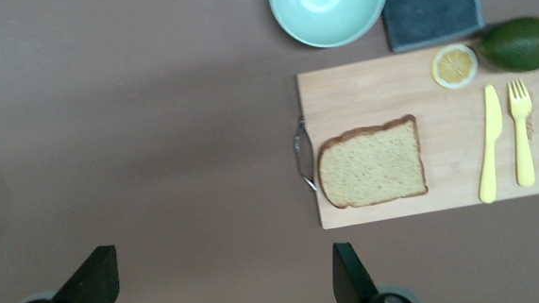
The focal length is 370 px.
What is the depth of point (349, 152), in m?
0.496
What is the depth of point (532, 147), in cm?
50.7
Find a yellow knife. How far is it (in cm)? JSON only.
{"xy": [492, 103], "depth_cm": 49.1}
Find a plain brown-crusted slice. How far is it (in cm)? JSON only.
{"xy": [368, 166], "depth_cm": 50.1}
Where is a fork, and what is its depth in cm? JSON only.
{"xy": [519, 100], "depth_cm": 48.4}
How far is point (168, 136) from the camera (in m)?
0.521
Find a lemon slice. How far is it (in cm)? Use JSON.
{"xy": [454, 62], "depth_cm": 47.7}
